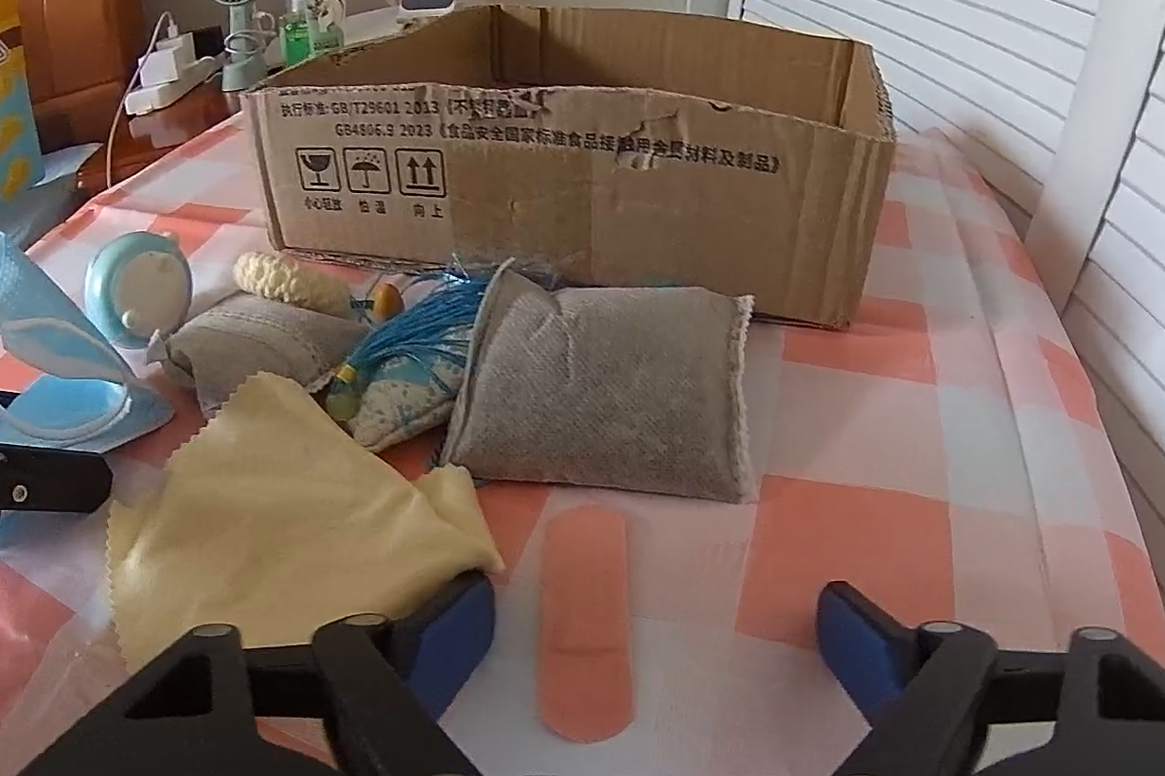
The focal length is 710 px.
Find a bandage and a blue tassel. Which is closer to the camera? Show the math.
Bandage: pixel (585, 620), depth ≈ 16.0 cm
Blue tassel: pixel (417, 336), depth ≈ 20.4 cm
Depths: 16.0 < 20.4
Closer to the camera: bandage
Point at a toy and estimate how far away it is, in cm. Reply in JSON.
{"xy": [138, 289], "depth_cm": 20.3}
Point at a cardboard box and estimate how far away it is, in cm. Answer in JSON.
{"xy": [588, 194], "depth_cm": 23.6}
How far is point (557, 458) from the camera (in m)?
0.189
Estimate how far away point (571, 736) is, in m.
0.137
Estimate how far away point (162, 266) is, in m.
0.210
